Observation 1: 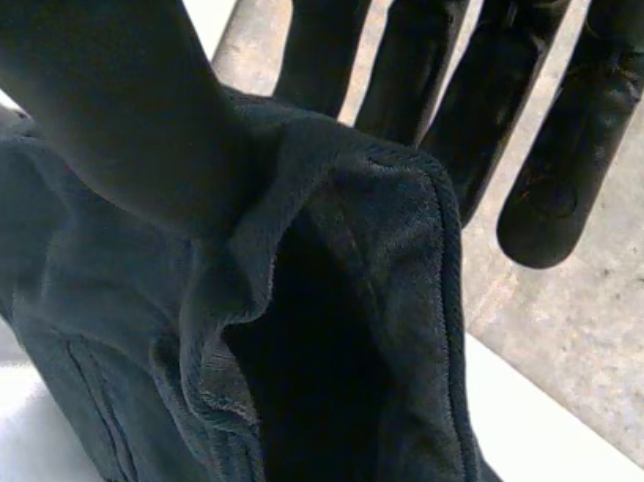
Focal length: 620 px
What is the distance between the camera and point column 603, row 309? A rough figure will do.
66 centimeters.
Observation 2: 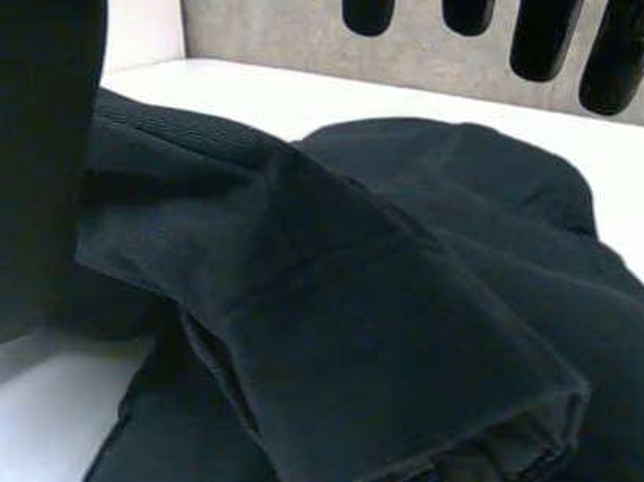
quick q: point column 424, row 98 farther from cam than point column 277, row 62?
No.
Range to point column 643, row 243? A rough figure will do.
40 centimeters.
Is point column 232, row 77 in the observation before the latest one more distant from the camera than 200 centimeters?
No.
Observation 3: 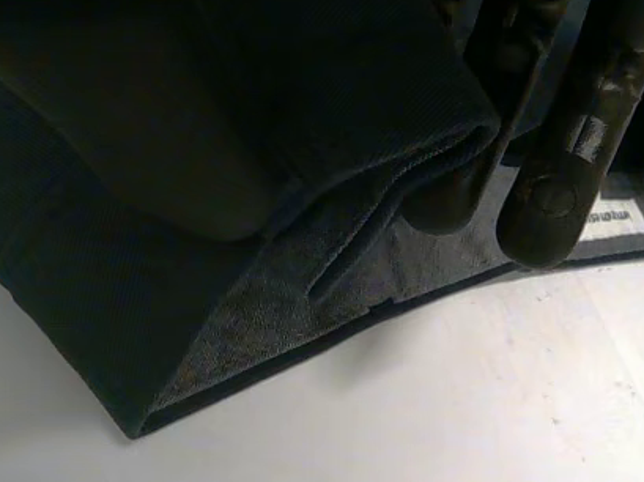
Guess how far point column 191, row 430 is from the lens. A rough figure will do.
13 centimeters.
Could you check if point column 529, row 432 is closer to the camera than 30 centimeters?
Yes.
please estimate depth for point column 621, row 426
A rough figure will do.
21 centimeters.
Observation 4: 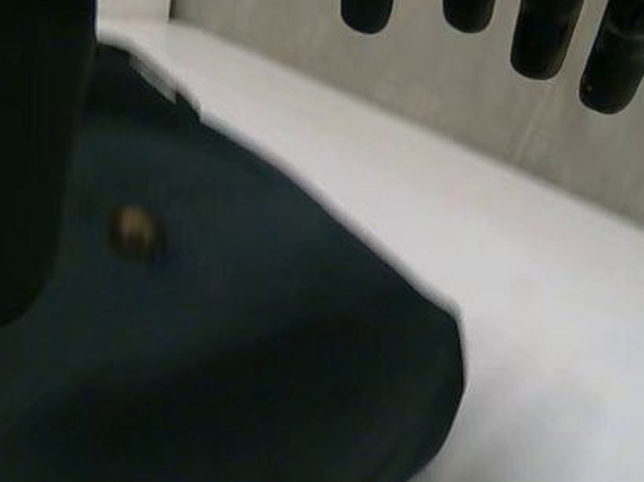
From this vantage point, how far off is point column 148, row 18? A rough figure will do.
91 centimeters.
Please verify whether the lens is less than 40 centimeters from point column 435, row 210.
No.
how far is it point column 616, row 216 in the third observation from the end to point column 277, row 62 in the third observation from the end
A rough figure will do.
59 centimeters.
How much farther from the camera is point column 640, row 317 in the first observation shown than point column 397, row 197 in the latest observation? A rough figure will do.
11 centimeters.
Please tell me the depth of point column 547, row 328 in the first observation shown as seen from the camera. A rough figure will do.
70 centimeters.
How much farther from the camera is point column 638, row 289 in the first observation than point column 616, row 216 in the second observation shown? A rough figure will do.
20 centimeters.
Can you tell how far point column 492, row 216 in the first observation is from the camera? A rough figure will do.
74 centimeters.
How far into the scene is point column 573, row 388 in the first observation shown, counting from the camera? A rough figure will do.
68 centimeters.
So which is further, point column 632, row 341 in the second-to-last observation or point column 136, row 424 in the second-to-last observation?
Point column 632, row 341 in the second-to-last observation.
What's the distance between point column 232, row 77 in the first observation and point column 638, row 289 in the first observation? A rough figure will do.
67 centimeters.
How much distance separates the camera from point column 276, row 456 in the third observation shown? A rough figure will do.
14 centimeters.
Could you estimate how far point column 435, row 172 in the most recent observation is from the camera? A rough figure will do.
61 centimeters.
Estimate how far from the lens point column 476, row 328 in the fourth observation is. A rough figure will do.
36 centimeters.
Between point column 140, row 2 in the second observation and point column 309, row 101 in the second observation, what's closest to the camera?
Point column 309, row 101 in the second observation.
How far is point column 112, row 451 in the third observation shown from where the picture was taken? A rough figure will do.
12 centimeters.
